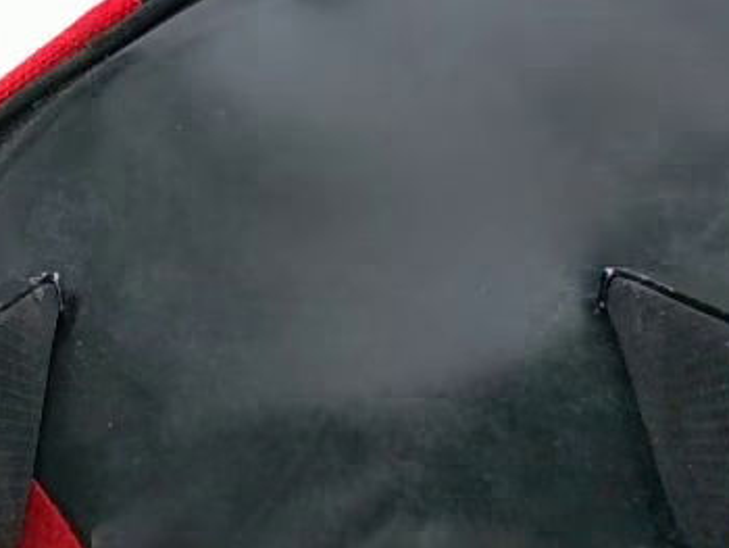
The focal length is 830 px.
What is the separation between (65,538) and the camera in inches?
3.29

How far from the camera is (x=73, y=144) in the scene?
4.19 inches

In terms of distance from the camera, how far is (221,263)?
0.11 m

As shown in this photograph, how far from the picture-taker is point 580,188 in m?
0.12

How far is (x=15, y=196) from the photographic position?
0.10 meters

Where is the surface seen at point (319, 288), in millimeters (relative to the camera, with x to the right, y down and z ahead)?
(-6, 2, 107)

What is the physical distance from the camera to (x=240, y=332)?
0.10 m

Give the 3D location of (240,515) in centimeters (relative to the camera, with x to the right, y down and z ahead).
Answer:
(-1.4, 2.8, 9.4)

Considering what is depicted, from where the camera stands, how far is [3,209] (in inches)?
4.04

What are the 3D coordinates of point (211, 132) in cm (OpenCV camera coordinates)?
(-2.1, -2.0, 11.1)

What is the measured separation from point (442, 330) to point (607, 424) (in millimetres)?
22

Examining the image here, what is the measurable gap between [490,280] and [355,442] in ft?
0.09

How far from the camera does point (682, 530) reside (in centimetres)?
8.9

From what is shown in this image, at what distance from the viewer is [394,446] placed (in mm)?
100

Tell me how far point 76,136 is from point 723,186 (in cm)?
8.9

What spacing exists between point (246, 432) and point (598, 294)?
0.05m

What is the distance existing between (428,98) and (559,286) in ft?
0.10

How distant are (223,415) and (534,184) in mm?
53
